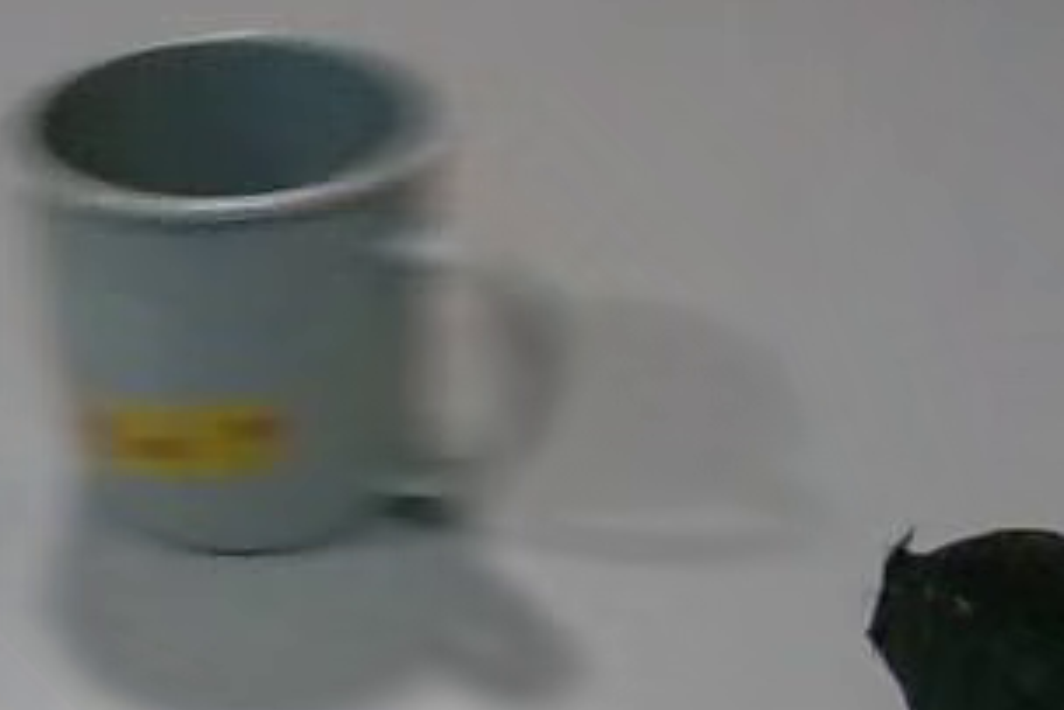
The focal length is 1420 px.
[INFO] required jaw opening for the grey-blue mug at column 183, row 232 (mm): 70
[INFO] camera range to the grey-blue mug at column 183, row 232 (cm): 23.4
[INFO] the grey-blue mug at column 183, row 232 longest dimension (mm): 105
